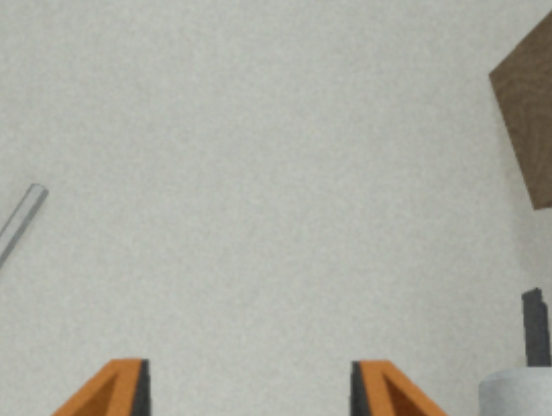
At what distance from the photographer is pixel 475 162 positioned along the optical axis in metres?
0.22

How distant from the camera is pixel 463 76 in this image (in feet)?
0.73

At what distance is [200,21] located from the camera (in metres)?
0.21

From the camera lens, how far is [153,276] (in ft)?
0.64

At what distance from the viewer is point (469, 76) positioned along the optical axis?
223 millimetres
